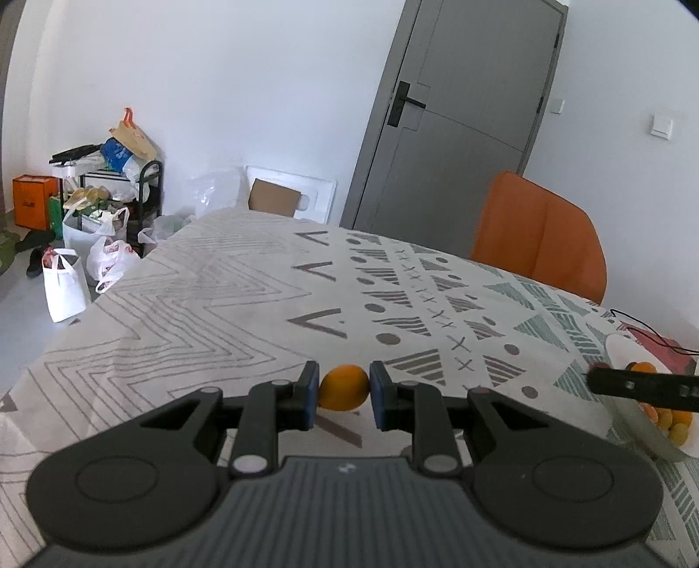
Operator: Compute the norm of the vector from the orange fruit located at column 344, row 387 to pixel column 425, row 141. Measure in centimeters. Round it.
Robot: approximately 158 cm
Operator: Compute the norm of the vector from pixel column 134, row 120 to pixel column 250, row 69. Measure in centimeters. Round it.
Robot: approximately 69 cm
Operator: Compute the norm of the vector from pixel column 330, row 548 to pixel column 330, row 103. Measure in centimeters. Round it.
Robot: approximately 161 cm
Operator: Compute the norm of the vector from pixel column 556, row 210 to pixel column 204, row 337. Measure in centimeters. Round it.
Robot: approximately 87 cm
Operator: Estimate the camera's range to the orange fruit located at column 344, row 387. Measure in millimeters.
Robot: approximately 133 mm
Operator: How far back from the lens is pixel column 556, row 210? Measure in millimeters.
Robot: approximately 719 mm
